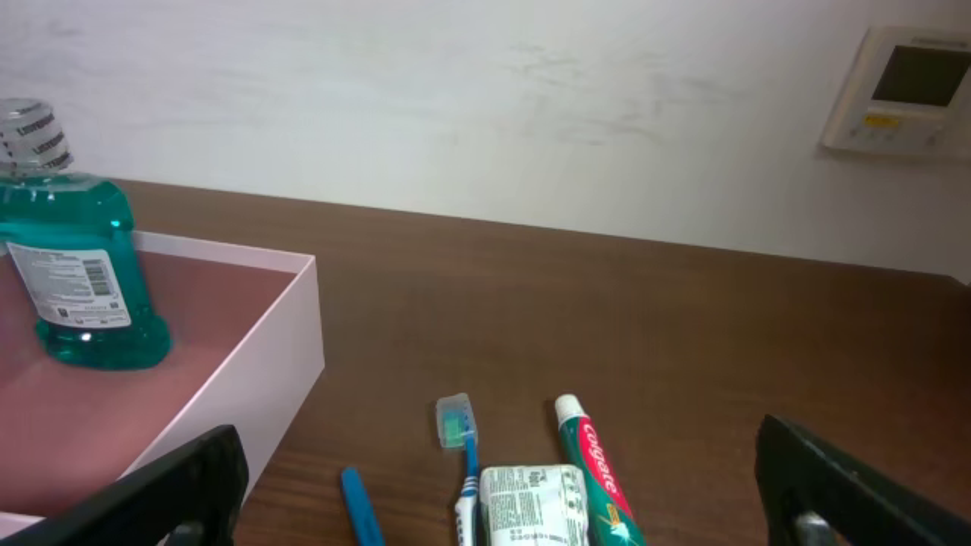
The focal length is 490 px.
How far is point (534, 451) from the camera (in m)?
0.314
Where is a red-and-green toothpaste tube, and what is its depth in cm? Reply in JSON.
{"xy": [612, 505], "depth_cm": 26.0}
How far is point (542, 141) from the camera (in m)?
0.574
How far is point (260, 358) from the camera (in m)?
0.257
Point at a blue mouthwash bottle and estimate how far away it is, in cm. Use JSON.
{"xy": [65, 213], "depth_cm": 27.6}
